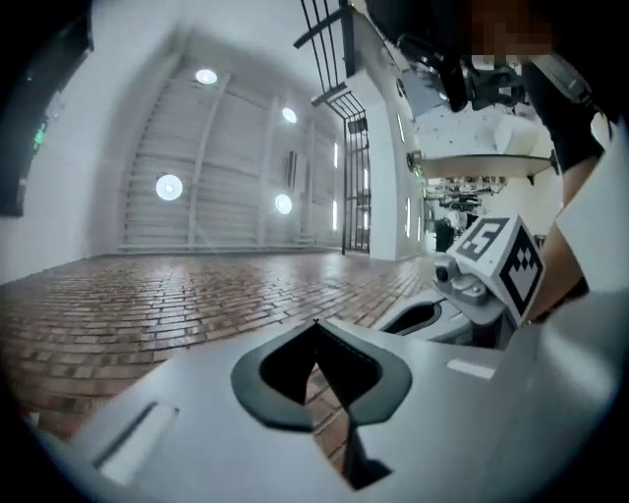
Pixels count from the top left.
Please report the distance between the lens and point x=247, y=214. Report lengths in feet. Roughly is fine.
12
distance point x=234, y=207 and point x=392, y=178
Report lengths in feet. Roughly is fine.
13
Of point x=380, y=152 and point x=404, y=275, is the latter farther from the camera?
no
How much farther into the scene does point x=392, y=178 lie than point x=411, y=277? Report lengths in feet. Roughly is fine.
5
point x=234, y=207 further from lens than point x=255, y=271
yes
